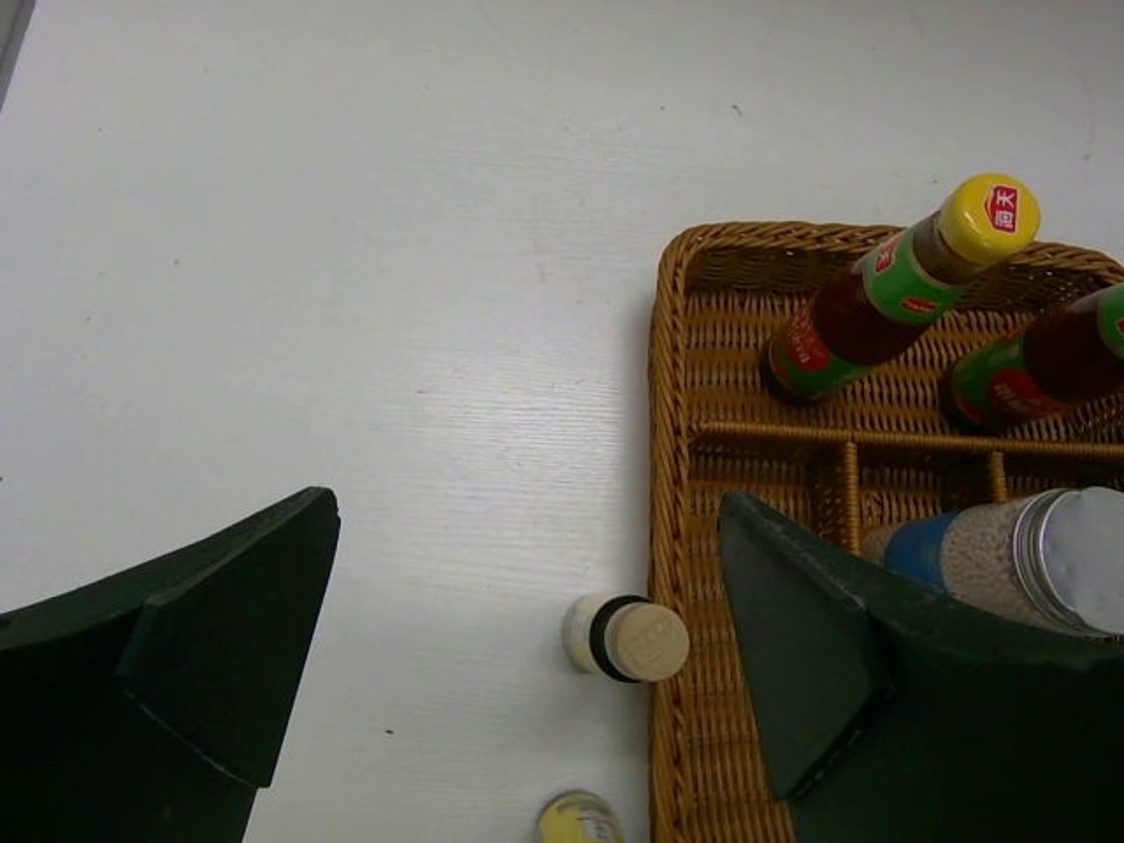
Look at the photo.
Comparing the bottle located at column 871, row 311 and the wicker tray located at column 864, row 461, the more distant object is the wicker tray.
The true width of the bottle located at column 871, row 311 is 4.2cm.
